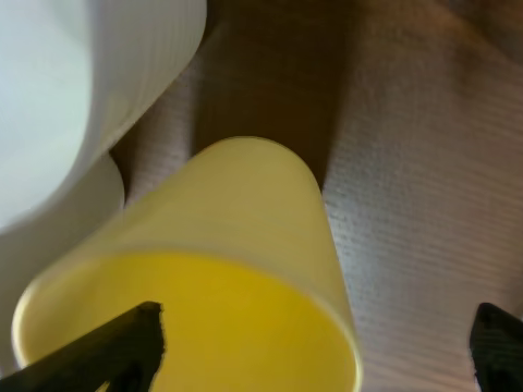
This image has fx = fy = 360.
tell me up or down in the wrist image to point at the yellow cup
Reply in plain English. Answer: Shift up, then it points at the yellow cup.
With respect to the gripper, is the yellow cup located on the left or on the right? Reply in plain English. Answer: Hmm, left.
